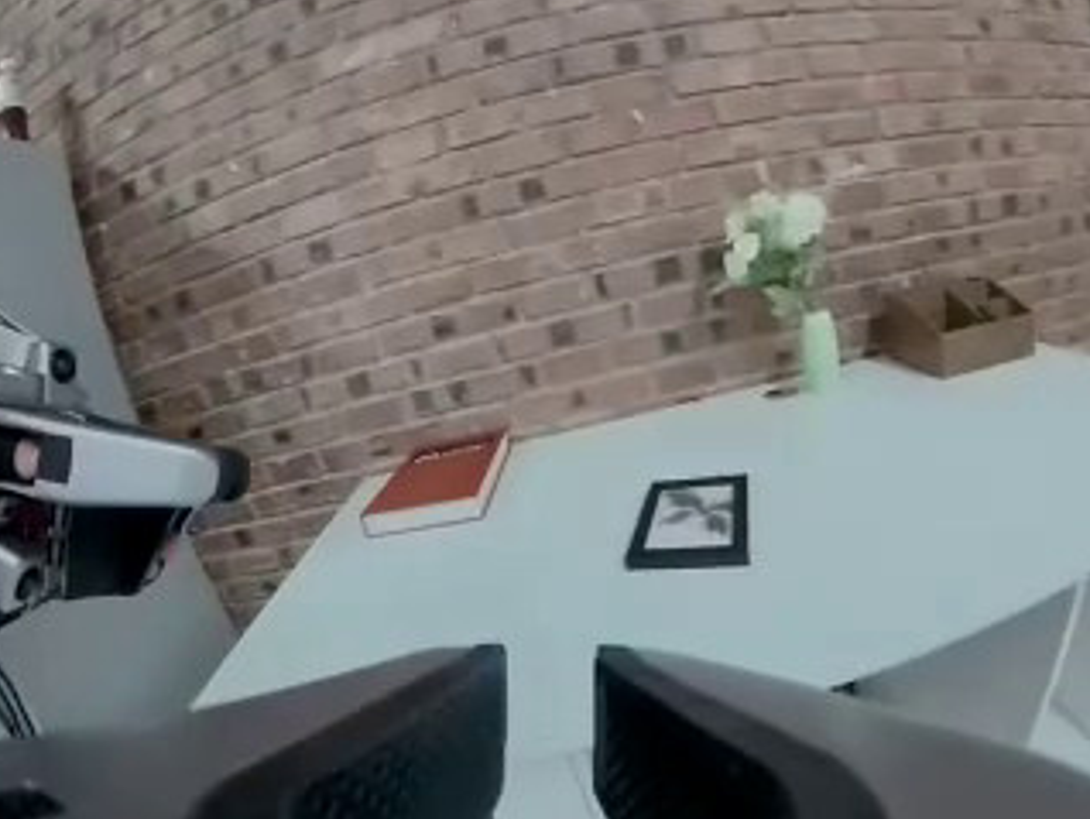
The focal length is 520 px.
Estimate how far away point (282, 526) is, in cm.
94.1
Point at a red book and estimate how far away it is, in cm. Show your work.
Position in the image: (437, 481)
Edge pixels: (370, 500), (501, 471)
Span in pixels = √((501 - 370)² + (500 - 471)²) = 134 px
Actual span ≈ 19.3 cm
Depth = focal length × actual span / span in pixels = 520 × 19.3 / 134 = 74.9 cm
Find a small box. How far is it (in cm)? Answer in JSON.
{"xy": [961, 327], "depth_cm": 72.0}
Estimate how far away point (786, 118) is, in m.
0.758
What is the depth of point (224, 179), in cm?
76.7
